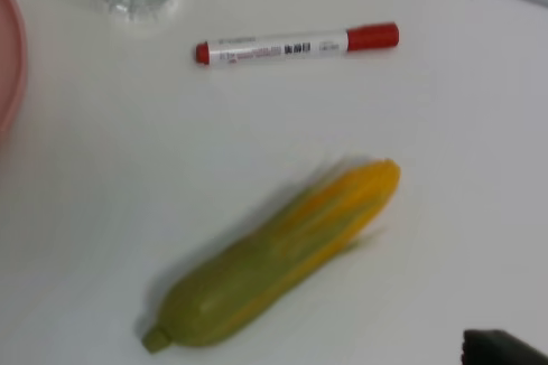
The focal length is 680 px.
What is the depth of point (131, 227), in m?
0.461
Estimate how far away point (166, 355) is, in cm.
43.7
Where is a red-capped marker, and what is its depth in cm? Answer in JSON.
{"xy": [369, 37], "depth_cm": 50.7}
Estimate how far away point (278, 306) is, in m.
0.454
